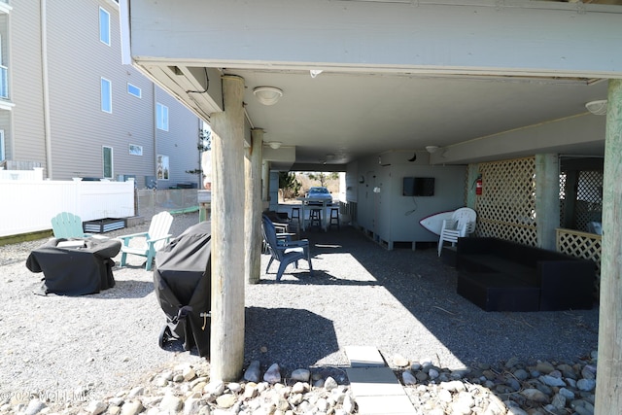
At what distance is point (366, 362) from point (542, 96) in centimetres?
293

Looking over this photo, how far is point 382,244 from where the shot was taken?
830 cm

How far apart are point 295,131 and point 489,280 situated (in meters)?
3.58

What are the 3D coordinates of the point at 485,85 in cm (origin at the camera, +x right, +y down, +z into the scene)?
(147, -103, 290)

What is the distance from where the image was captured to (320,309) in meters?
3.96

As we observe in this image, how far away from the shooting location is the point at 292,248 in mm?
5223

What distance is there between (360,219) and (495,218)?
474cm

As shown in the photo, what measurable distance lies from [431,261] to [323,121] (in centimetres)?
357

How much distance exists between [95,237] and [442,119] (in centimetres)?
575

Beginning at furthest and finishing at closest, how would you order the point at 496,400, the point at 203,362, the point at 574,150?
the point at 574,150, the point at 203,362, the point at 496,400

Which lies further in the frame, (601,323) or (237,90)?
(237,90)

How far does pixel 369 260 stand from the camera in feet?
21.6

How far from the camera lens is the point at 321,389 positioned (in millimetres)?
2514

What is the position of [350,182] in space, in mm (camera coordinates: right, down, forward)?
(1489, -956, 13008)

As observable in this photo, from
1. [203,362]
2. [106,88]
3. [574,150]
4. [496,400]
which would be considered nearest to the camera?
[496,400]

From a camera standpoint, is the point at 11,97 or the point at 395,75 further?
the point at 11,97

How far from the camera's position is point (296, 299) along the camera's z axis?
4258 millimetres

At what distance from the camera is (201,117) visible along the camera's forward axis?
2879mm

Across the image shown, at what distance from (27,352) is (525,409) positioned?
3.89m

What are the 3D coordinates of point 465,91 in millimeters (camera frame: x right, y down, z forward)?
(1399, -1050, 3123)

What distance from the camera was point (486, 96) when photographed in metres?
3.29

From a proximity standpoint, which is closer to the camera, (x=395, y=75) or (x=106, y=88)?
(x=395, y=75)

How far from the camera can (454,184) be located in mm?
7883
